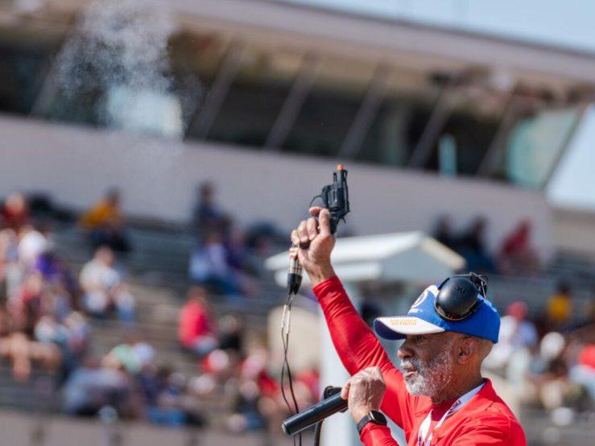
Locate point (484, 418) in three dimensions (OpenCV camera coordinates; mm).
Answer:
(578, 605, 6199)

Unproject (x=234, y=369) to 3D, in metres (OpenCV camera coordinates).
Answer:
(-0.66, 1.54, 21.07)

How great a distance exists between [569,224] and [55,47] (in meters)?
11.2

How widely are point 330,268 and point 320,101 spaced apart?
23.9 m

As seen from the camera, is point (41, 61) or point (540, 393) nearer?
point (540, 393)

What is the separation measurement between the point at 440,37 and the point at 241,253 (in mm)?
6735

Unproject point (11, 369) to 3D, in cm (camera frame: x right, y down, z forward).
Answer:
(-276, 142, 1946)

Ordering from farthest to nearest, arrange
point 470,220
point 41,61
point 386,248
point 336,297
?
point 470,220 → point 41,61 → point 386,248 → point 336,297

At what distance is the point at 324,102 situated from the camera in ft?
101

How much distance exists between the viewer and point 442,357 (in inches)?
250

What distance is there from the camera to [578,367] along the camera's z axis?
24.1 metres

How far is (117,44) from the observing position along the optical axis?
25.9 m

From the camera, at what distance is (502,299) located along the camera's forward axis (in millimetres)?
28545

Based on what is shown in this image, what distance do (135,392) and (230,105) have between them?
427 inches

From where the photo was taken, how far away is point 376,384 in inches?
244

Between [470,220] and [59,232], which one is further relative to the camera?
[470,220]

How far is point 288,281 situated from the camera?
21.8ft

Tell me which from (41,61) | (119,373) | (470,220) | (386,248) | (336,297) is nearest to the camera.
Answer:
(336,297)

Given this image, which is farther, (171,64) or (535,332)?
(171,64)

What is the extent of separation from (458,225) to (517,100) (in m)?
2.45

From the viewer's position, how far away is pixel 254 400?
20.5 m

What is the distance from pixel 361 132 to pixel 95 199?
526 centimetres

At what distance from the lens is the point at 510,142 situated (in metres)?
33.5
